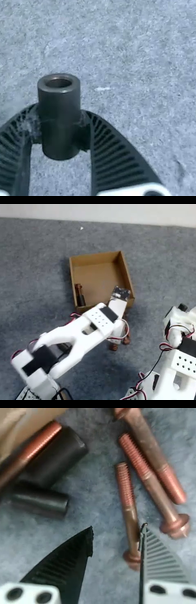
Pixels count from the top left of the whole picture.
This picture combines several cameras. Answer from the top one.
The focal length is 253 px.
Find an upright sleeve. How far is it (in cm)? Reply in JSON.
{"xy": [58, 98], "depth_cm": 10.5}
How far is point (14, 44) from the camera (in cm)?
25.2
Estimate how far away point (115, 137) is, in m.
0.102
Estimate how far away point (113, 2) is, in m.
0.253
